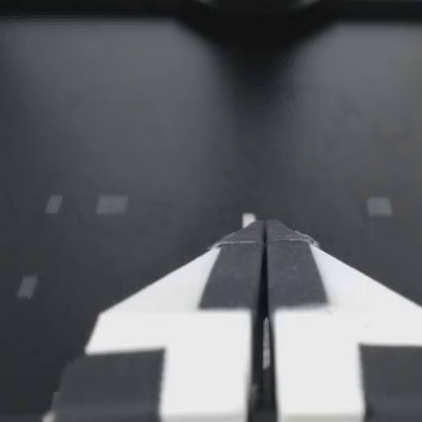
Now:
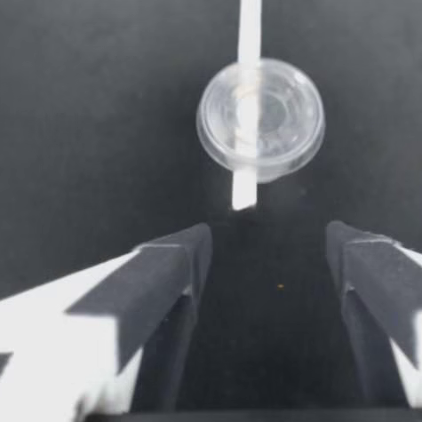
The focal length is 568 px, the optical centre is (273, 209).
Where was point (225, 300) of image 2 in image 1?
out of view
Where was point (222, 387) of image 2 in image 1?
out of view
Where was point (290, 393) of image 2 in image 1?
out of view
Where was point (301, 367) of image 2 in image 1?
out of view
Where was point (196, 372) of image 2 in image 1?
out of view
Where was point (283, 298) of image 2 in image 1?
out of view
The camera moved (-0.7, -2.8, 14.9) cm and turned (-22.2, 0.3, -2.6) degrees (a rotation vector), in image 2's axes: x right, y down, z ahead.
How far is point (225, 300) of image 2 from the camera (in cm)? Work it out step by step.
In image 1: out of view, so can't triangulate
Depth ≈ 21.0 cm
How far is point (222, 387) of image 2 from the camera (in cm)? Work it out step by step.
In image 1: out of view, so can't triangulate
Depth ≈ 19.9 cm
